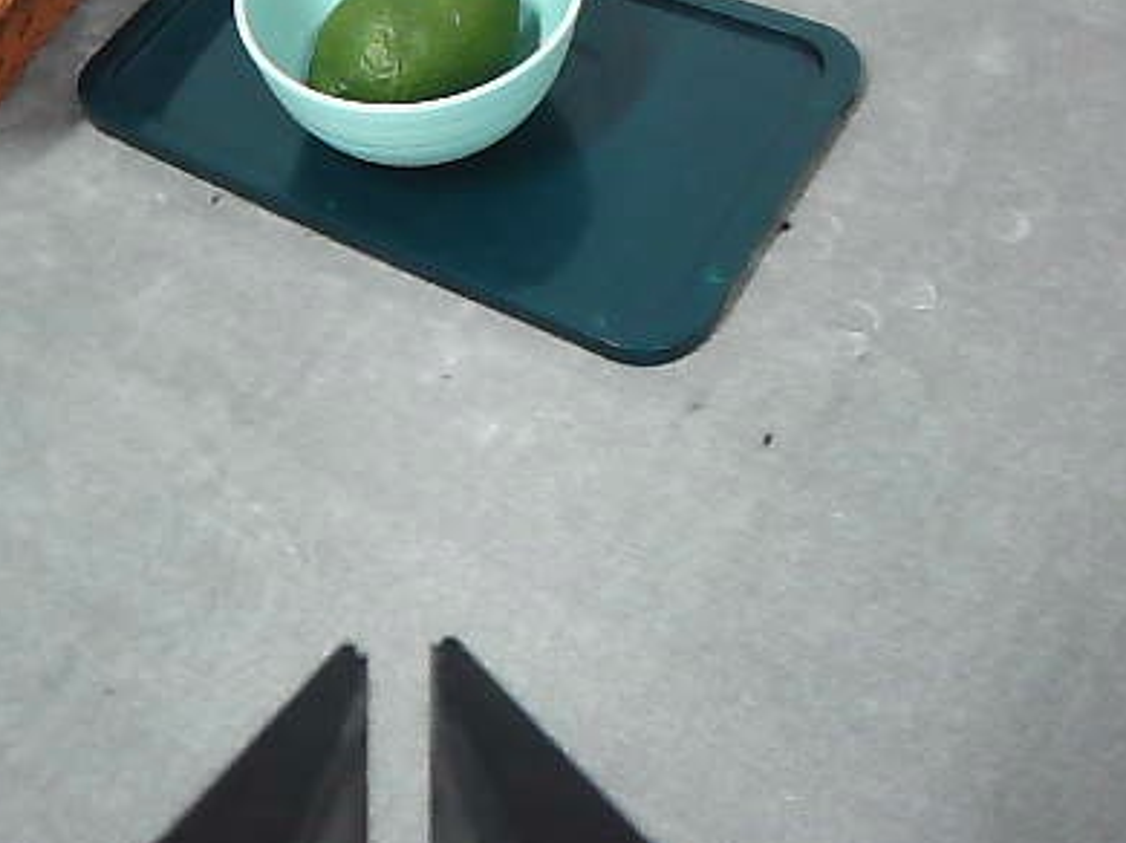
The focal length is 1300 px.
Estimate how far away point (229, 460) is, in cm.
41.8
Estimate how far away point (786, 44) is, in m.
0.486
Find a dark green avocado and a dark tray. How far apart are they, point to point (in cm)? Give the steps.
Dark green avocado: pixel (422, 27), depth ~ 44.2 cm
Dark tray: pixel (685, 163), depth ~ 46.1 cm
Difference across the image ~ 10.3 cm
Depth difference = 46.1 - 44.2 = 1.9 cm
Total distance = sqrt(difference across the image**2 + depth difference**2) = sqrt(10.3**2 + 1.9**2) = 10.5 cm
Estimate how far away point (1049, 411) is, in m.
0.398
